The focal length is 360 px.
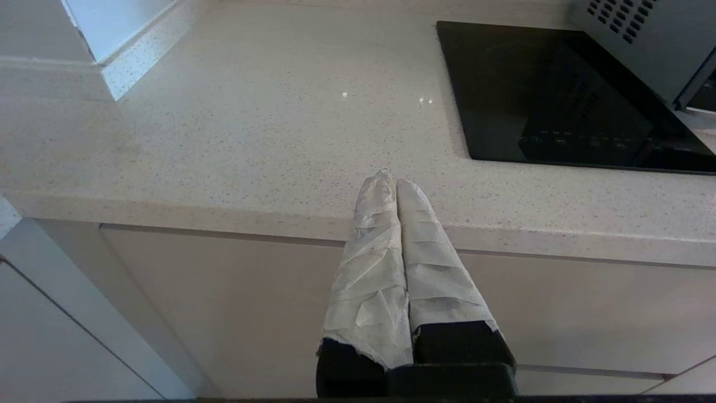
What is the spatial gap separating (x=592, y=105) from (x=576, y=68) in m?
0.12

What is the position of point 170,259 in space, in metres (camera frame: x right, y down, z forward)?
(-0.241, 0.068, 0.463)

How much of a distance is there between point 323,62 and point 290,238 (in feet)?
1.09

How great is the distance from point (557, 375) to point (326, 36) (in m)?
0.75

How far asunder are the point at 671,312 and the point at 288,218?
1.650 ft

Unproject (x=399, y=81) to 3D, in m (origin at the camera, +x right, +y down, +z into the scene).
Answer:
(0.063, -0.193, 0.564)

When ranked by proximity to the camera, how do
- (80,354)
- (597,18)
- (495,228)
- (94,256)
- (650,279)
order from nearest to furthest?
(495,228) → (650,279) → (94,256) → (80,354) → (597,18)

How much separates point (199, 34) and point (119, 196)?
400 millimetres

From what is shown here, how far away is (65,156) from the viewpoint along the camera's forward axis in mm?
426

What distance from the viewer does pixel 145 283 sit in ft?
1.68

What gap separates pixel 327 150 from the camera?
0.44 m

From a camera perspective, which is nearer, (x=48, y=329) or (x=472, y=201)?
(x=472, y=201)

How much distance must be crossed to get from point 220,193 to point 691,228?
0.49 m

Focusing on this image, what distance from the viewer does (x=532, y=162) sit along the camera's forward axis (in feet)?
1.43

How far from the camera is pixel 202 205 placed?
37.9 cm

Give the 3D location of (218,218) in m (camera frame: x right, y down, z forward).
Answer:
(-0.150, 0.013, 0.388)

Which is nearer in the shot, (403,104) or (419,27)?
(403,104)

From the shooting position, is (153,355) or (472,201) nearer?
(472,201)

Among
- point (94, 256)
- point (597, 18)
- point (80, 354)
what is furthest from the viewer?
point (597, 18)

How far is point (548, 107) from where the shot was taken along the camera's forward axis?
52.0 cm

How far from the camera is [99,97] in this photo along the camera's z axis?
1.624 ft

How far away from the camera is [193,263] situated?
0.47 meters

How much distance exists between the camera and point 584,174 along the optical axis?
42.6cm
